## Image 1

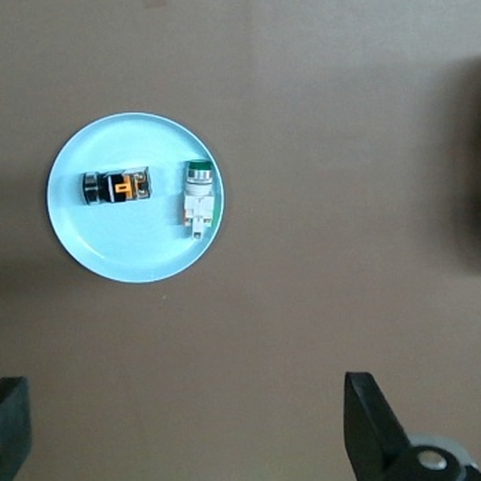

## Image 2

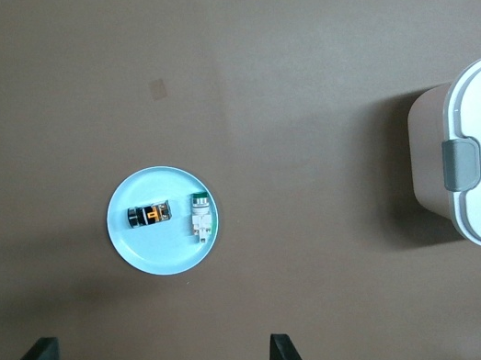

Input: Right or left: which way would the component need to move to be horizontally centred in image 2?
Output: Right
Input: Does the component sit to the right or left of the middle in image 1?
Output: Left
